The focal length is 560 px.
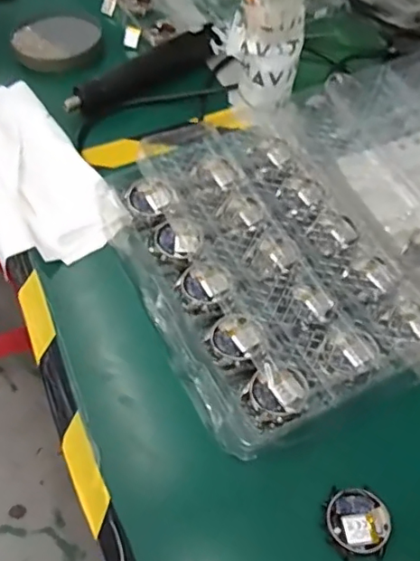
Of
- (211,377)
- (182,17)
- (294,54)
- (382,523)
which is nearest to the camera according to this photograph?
(382,523)

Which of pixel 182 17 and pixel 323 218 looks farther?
pixel 182 17

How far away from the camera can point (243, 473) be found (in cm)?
89.6

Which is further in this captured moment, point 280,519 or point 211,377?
point 280,519

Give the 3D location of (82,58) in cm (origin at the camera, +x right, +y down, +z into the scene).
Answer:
(-16.4, -28.1, 74.0)

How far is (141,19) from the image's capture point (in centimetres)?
78.5

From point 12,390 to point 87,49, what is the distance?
2.595 ft

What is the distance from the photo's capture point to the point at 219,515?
88.3 centimetres

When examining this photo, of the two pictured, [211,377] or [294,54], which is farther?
[294,54]

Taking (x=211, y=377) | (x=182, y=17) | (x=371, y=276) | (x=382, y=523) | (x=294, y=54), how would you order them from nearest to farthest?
(x=382, y=523)
(x=211, y=377)
(x=371, y=276)
(x=294, y=54)
(x=182, y=17)

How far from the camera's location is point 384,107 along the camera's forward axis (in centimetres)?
63.9

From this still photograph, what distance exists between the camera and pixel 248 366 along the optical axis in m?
0.448

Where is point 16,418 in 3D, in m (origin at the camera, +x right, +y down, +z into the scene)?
(-0.433, 0.309, 1.206)

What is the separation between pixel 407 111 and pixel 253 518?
628 millimetres

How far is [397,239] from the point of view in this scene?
54.1 centimetres

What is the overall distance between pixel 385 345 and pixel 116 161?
349mm

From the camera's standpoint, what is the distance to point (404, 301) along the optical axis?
48.7 cm

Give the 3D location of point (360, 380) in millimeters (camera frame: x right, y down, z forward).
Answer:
(119, 79, 435)

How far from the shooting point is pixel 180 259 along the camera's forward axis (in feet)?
1.694

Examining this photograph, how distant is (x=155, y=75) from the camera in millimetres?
691

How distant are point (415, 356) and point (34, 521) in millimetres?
942

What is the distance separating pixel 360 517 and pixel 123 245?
1.032 ft

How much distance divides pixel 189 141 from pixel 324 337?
242mm
